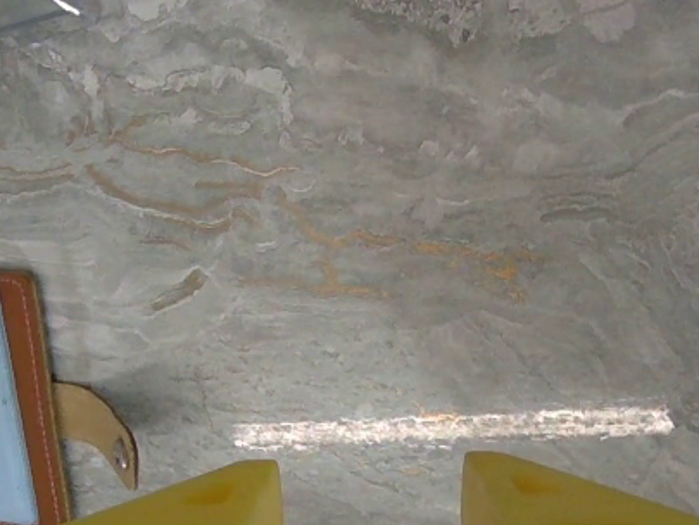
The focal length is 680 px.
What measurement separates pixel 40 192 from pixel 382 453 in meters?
0.141

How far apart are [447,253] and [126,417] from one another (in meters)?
0.130

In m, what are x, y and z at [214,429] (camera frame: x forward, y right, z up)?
(0.229, -0.045, -0.056)

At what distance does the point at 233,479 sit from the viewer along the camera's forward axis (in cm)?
8.5

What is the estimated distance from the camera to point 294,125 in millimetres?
192

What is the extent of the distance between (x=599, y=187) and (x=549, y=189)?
12mm

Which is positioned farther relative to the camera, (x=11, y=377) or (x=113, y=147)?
(x=11, y=377)

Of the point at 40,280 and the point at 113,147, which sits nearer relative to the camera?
the point at 113,147

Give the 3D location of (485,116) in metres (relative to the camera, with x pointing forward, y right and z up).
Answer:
(0.175, 0.036, 0.038)

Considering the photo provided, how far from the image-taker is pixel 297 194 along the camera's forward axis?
19.8 cm

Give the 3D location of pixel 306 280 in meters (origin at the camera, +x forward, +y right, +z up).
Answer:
(0.204, -0.013, -0.005)

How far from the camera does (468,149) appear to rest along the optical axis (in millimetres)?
179

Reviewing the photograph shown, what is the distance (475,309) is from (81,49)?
0.472 ft

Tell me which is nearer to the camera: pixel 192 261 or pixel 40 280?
pixel 192 261

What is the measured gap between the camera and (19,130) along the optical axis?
223mm

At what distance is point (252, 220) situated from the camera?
8.04 inches

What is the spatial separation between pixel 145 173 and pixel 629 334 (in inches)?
5.90

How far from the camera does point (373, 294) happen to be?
198 millimetres

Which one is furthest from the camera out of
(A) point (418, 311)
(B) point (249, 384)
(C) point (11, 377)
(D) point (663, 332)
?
(C) point (11, 377)

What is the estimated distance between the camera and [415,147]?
0.183 m

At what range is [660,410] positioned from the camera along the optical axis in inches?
7.12

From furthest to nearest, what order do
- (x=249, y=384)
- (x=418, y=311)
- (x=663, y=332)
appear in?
1. (x=249, y=384)
2. (x=418, y=311)
3. (x=663, y=332)

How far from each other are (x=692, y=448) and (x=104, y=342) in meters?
0.186
